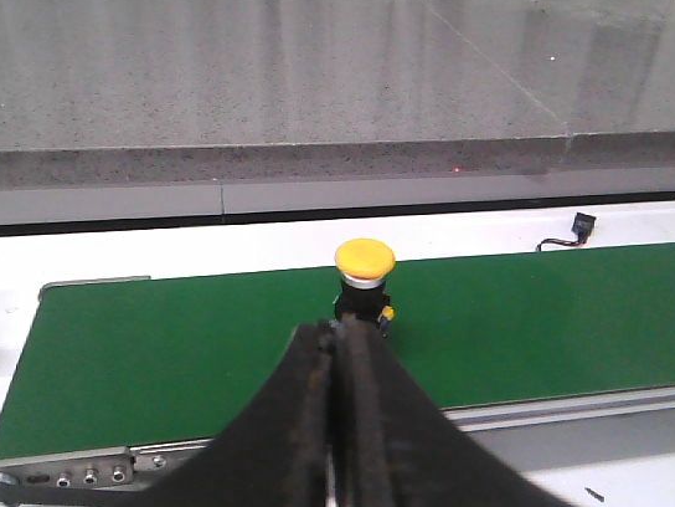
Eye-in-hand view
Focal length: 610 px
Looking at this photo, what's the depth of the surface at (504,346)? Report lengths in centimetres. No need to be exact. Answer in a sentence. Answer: In this image, the depth of the surface at (504,346) is roughly 42 cm.
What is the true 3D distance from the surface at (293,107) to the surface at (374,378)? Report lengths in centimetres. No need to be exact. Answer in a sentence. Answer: distance from the surface at (293,107) to the surface at (374,378) is roughly 62 cm
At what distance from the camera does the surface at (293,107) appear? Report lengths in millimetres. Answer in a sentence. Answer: Seen from the camera, the surface at (293,107) lies at a depth of 686 mm.
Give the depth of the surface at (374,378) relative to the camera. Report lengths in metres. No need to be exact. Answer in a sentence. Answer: From where the picture was taken, the surface at (374,378) is about 0.09 m away.
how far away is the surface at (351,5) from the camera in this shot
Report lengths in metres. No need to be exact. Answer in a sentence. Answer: In camera coordinates, the surface at (351,5) has a depth of 1.09 m.
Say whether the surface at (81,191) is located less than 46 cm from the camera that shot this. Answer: no
